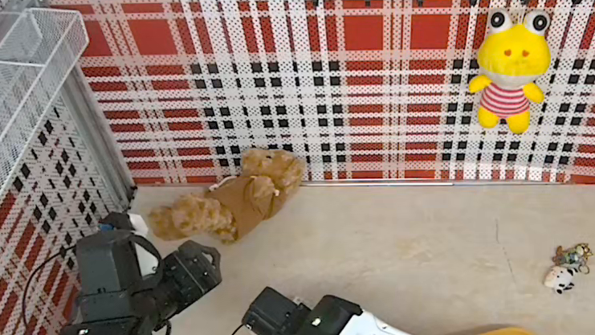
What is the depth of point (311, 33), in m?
1.01
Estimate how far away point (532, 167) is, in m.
1.28
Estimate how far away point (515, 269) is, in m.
1.10
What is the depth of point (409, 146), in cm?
123.7
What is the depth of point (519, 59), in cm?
93.5
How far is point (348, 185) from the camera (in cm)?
128.7
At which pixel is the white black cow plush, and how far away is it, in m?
(561, 279), 1.064 m
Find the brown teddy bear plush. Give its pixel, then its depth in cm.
(227, 209), 107.4 cm
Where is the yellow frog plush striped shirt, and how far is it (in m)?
(513, 53), 0.928 m
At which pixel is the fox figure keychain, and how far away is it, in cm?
(580, 255), 110.2 cm
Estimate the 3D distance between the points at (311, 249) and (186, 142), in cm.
35.1
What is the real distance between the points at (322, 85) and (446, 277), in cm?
42.8
